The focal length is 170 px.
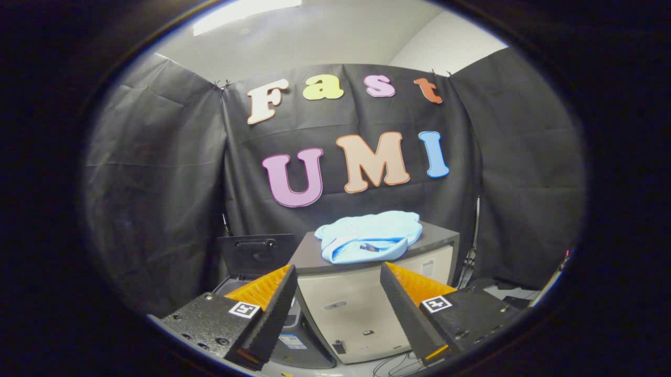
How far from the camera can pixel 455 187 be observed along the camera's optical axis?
2.638 ft

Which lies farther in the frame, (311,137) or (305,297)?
(311,137)

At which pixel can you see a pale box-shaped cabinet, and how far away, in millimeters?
(362, 314), 300 millimeters

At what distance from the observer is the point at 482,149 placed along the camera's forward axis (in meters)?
0.756

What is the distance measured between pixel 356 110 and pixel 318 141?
10.89 inches

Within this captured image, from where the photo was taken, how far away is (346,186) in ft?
2.518

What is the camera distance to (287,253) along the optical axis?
1.867ft

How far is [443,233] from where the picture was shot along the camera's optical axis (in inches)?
12.65

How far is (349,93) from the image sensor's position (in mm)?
779

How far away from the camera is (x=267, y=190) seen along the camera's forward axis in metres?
0.797

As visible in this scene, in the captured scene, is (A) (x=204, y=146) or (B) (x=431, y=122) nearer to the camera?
(A) (x=204, y=146)

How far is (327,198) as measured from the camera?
787 millimetres

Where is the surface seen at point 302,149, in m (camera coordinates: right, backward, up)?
(-0.178, -0.766, 0.248)

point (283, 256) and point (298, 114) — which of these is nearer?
point (283, 256)

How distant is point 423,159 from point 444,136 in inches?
9.70

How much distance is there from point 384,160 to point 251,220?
745mm

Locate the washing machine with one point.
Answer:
[301,334]

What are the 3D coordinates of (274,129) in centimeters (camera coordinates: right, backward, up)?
(-32.9, -76.3, 38.2)

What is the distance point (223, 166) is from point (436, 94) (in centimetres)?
136.2

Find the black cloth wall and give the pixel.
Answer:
(157, 183)
